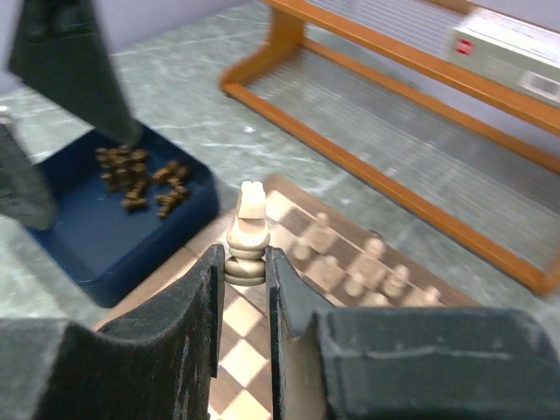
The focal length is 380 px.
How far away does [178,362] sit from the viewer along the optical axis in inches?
2.52

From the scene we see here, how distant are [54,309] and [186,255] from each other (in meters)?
0.151

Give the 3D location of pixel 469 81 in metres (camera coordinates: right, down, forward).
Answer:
(0.175, -0.119, 0.357)

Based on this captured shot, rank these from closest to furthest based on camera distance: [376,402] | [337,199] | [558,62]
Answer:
[376,402]
[558,62]
[337,199]

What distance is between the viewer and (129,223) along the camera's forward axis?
1.480 feet

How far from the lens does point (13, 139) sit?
0.122 m

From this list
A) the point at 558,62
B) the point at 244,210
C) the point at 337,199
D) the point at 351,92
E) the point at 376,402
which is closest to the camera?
the point at 376,402

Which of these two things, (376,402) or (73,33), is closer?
(376,402)

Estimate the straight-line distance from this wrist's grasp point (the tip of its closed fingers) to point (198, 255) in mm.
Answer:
263

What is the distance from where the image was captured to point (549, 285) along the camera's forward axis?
37.5 cm

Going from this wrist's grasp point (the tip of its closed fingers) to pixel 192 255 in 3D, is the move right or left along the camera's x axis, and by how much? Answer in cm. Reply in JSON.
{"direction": "left", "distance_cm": 8.1}

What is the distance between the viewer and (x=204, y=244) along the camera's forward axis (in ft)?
1.335

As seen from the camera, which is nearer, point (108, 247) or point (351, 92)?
point (108, 247)

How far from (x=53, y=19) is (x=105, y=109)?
0.156 ft

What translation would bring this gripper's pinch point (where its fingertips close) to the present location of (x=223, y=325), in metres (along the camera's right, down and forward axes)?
(-0.041, 0.091, 0.206)

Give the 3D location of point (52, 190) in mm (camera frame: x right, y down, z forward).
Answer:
(-285, -25, 460)

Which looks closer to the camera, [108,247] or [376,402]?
[376,402]

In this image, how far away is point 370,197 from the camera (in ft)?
1.570

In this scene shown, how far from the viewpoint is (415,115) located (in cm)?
56.3

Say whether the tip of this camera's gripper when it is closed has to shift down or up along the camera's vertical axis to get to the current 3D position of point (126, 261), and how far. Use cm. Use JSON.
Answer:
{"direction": "down", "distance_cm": 3.2}

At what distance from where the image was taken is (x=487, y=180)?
49.1 centimetres

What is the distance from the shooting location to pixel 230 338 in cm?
34.8

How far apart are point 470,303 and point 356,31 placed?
301 mm

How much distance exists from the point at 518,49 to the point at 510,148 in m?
0.213

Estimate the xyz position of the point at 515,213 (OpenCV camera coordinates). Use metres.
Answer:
(0.279, 0.005, 0.460)

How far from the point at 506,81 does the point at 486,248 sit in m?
0.167

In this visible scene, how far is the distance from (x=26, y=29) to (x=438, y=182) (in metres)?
0.454
